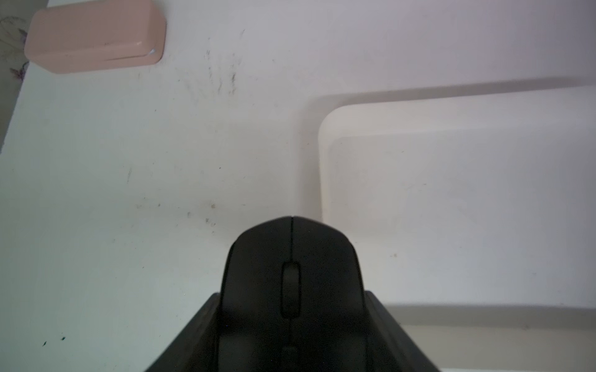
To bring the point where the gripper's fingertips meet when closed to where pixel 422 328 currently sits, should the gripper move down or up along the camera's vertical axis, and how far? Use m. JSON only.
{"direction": "down", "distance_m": 0.066}

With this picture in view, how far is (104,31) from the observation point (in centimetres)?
24.1

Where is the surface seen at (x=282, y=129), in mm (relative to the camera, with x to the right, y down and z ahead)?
(-14, -54, 225)

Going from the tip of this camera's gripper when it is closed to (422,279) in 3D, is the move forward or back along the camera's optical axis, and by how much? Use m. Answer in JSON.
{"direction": "forward", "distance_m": 0.089}

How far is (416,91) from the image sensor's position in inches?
8.43

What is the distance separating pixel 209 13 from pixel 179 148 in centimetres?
16.9

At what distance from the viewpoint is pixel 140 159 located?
23.9 centimetres

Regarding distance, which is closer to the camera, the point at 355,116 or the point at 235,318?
the point at 235,318

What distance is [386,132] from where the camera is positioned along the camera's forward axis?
0.683ft

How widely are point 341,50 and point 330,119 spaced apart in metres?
0.080

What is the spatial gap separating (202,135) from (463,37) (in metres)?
0.298

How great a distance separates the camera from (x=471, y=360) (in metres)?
0.172

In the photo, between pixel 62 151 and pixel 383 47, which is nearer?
pixel 383 47

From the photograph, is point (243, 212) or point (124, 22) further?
point (124, 22)

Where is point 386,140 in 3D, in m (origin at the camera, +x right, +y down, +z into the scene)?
(0.091, -0.040, 0.207)

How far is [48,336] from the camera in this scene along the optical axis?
0.215m

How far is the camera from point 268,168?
0.219m

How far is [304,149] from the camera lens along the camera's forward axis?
218 millimetres

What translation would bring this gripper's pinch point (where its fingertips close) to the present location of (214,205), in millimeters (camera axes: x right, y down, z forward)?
(-85, -29, 124)

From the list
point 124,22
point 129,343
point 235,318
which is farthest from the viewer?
point 124,22

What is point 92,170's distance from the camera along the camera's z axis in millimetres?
244

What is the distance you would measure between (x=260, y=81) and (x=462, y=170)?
0.736 feet

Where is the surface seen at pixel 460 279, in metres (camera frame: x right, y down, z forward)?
(0.144, 0.079, 0.181)

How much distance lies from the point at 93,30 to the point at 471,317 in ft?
1.562

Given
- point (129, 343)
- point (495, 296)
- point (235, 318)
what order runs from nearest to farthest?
point (235, 318)
point (495, 296)
point (129, 343)

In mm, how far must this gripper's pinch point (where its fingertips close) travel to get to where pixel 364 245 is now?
117

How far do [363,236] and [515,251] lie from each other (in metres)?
0.129
